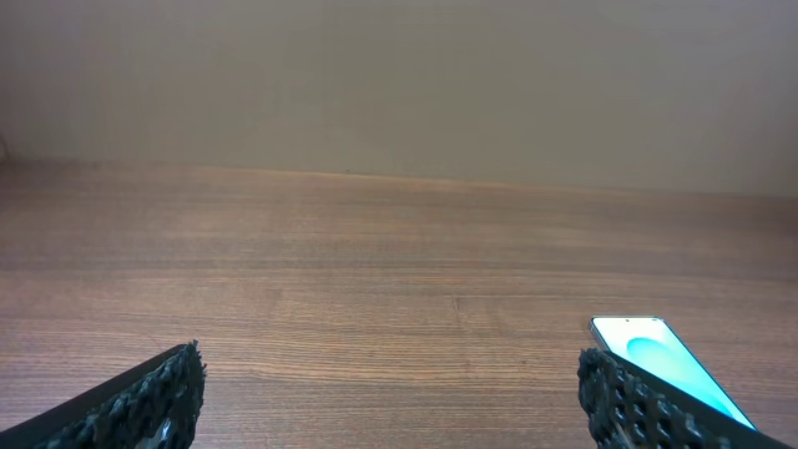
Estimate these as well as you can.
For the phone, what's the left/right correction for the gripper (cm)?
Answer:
Close to 20.8 centimetres to the right.
